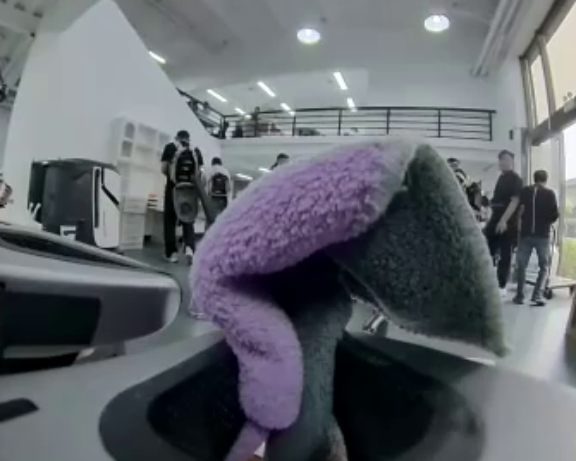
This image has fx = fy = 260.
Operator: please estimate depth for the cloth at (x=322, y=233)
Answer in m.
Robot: 0.060 m
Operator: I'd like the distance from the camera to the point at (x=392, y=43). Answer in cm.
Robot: 454.9 cm
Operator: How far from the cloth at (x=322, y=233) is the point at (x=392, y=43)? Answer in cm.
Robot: 644.8 cm
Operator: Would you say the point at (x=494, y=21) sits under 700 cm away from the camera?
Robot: yes
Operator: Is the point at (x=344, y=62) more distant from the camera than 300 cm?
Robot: yes
